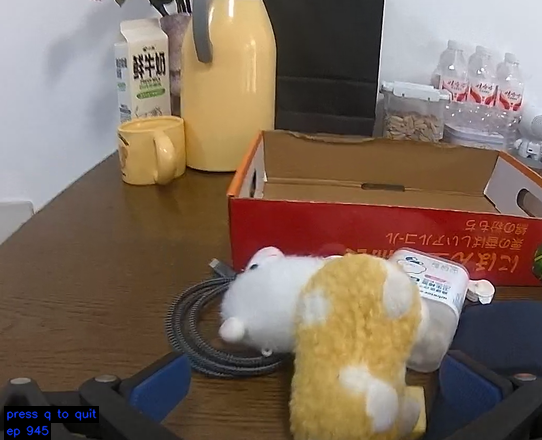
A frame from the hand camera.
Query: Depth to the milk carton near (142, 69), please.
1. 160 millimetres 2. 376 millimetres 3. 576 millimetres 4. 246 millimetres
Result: 3.
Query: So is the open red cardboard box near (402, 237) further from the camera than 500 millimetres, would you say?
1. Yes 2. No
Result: 2.
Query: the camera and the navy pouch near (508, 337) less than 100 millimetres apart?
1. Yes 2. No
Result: 2.
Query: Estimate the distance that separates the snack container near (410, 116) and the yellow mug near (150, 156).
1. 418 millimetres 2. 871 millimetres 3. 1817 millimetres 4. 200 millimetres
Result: 1.
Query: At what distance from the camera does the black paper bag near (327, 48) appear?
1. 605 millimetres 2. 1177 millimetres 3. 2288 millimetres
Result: 1.
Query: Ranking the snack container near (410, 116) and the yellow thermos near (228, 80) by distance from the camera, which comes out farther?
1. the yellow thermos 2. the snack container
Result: 2.
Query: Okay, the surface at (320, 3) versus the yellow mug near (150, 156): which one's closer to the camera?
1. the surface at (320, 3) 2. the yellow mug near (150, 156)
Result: 2.
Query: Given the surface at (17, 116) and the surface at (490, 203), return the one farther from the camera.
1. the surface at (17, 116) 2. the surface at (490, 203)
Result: 1.
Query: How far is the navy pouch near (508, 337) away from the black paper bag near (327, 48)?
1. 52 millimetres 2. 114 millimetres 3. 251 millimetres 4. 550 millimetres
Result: 4.
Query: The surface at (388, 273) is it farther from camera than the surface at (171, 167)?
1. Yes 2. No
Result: 2.
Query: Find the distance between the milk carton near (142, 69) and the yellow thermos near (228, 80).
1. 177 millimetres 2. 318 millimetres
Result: 1.
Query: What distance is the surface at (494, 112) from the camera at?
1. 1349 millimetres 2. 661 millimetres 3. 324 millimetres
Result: 2.
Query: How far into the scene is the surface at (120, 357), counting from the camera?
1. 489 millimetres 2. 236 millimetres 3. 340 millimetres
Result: 2.
